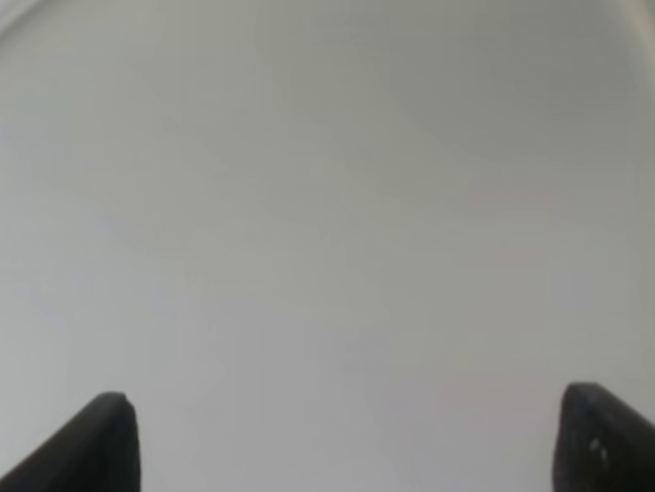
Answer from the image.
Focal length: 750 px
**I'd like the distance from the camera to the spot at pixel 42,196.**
approximately 211 mm

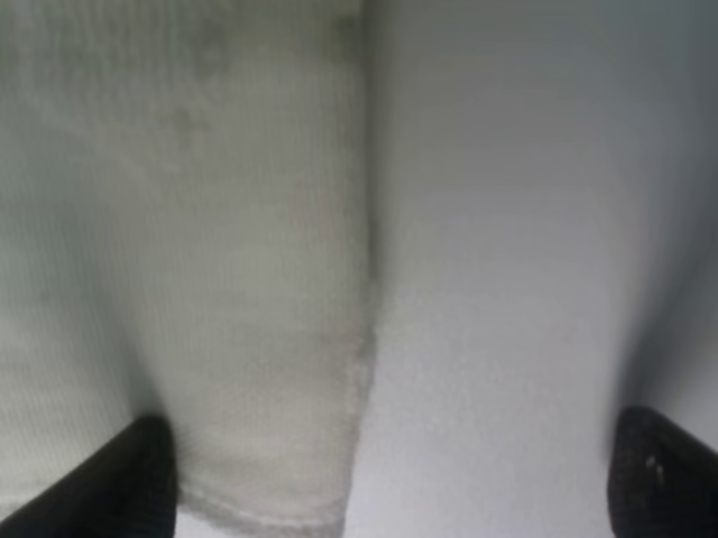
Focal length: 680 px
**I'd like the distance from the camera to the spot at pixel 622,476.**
approximately 105 mm

